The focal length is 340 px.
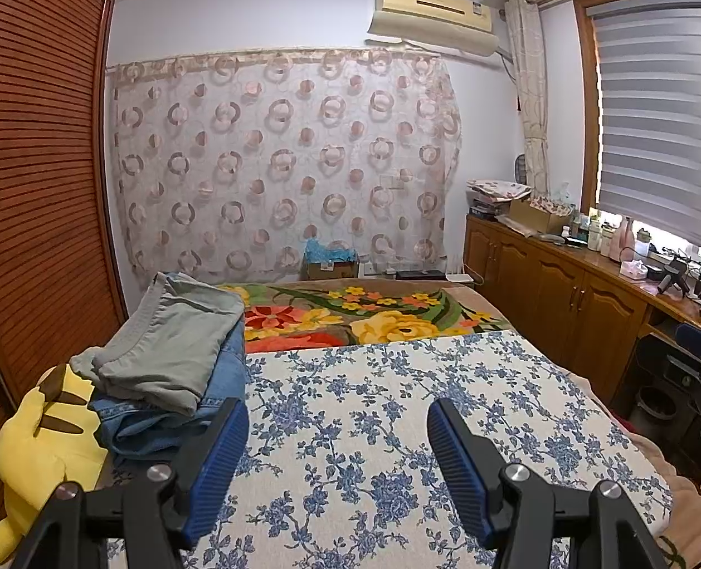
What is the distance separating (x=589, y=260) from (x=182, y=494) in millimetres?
1744

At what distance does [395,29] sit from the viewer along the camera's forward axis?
1704 millimetres

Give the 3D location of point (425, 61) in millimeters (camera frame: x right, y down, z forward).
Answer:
(505, -1502, 1898)

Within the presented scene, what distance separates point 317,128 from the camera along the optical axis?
1.969 m

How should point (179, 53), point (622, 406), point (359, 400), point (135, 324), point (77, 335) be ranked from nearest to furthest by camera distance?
point (135, 324) → point (359, 400) → point (77, 335) → point (622, 406) → point (179, 53)

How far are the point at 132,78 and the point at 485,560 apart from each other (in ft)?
8.438

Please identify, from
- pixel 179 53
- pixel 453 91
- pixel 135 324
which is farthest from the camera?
pixel 453 91

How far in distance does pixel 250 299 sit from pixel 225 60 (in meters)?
1.528

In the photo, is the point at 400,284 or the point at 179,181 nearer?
the point at 400,284

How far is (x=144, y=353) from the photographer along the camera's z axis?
328mm

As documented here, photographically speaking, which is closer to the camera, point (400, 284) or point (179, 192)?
point (400, 284)

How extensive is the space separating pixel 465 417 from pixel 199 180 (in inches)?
80.07

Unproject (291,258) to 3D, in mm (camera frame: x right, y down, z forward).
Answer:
(-386, -176, 2215)

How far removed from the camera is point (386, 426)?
0.390 m

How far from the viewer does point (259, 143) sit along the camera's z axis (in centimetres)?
192.6

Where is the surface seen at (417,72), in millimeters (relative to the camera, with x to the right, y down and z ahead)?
(447, -1410, 1921)

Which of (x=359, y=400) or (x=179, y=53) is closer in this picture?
(x=359, y=400)

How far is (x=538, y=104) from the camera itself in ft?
5.848

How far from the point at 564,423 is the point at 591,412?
65 millimetres

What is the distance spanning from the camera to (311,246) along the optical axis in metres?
2.189

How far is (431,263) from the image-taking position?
7.758ft

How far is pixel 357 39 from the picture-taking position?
179.6 cm

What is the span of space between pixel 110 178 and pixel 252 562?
7.623 ft
